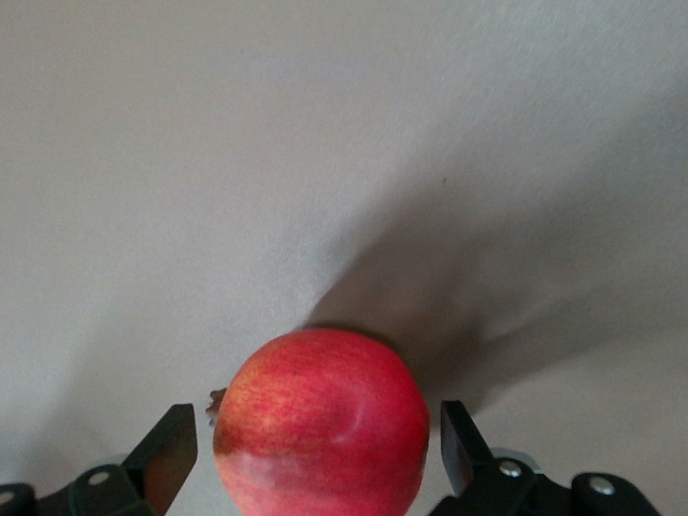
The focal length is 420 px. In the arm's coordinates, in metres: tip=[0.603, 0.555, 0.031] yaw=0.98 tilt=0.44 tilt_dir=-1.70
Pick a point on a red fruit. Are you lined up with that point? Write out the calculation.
Red fruit: pixel (324, 424)
Spot straight below the gripper: (319, 411)
Offset right in the image ≈ 0.015 m
Offset up in the image ≈ 0.020 m (measured in the arm's xy plane; from this camera angle, the point appears below the landing spot)
Image right, in the arm's axes = (cos(yaw), sin(yaw)) = (cos(0.98), sin(0.98)) = (0.557, 0.830)
Image up, in the arm's axes = (-sin(yaw), cos(yaw)) = (-0.830, 0.557)
Move = offset right × image right + offset up × image up = 0.015 × (0.557, 0.830) + 0.020 × (-0.830, 0.557) = (-0.008, 0.024) m
Goal = tip + move = (0.603, 0.555) + (-0.008, 0.024) = (0.595, 0.579) m
Distance to move = √((-0.008)² + 0.024²) = 0.025 m
Lined up (within 0.02 m)? 0.025 ≥ 0.02, so no
